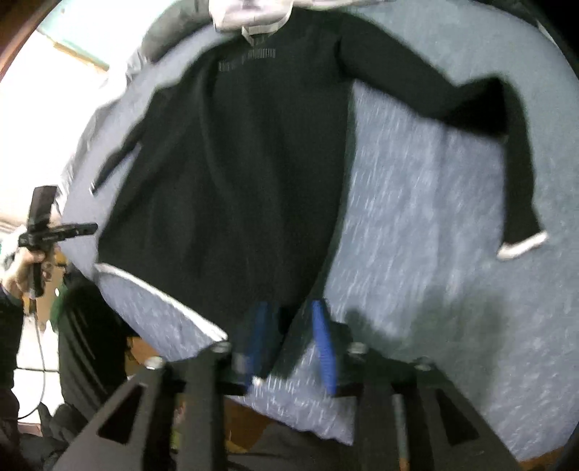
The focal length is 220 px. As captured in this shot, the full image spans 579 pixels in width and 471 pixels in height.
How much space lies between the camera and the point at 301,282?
15.7cm

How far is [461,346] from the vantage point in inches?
4.13

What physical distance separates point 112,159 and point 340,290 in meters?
0.658

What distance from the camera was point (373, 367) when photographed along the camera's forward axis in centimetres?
6.6

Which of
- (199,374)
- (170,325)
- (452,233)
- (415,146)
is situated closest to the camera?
(199,374)

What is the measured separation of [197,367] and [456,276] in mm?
159

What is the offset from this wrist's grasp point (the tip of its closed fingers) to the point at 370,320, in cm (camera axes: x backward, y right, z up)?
(-1.2, 5.5, -1.0)

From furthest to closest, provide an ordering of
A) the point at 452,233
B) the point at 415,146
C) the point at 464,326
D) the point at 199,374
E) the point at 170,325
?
the point at 170,325, the point at 415,146, the point at 452,233, the point at 464,326, the point at 199,374

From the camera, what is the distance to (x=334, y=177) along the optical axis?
0.575ft

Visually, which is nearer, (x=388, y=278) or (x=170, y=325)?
(x=388, y=278)

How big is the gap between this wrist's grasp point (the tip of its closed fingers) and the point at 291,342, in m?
0.050

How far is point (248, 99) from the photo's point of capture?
219mm

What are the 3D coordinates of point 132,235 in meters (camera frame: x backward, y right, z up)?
(-0.233, -0.197, 0.021)

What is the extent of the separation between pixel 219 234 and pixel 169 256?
0.203ft

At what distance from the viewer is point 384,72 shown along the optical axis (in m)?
0.183

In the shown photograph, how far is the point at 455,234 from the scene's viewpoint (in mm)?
129

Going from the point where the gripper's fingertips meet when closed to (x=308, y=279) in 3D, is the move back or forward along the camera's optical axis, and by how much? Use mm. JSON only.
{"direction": "forward", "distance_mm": 31}

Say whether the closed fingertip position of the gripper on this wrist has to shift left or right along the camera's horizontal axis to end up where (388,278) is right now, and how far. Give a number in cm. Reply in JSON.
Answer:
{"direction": "right", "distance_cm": 6.9}

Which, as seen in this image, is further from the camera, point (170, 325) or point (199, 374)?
point (170, 325)

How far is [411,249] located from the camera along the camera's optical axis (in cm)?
14.1

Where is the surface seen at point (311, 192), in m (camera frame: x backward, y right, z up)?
(-0.172, 0.018, 0.047)

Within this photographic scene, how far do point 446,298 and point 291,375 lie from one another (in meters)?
0.129

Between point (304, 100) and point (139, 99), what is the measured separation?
2.442ft

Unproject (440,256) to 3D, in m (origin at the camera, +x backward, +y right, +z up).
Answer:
(-0.130, 0.106, -0.003)

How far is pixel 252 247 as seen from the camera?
0.565 feet

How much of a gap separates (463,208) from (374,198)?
0.246ft

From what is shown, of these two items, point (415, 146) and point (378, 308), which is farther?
point (415, 146)
